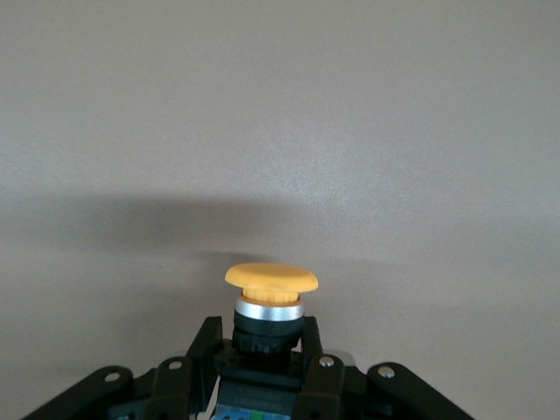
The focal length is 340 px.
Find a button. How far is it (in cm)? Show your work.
Pixel: (271, 278)
Edge pixels: (224, 280), (318, 287)
Apparent size = sqrt((318 - 224)**2 + (287 - 280)**2) = 94 px
Physical size ~ 3.9 cm
Depth = focal length * physical size / apparent size = 340 * 3.9 / 94 = 14.1 cm
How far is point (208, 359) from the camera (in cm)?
13.2
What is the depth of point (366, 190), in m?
0.215
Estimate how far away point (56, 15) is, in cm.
19.9
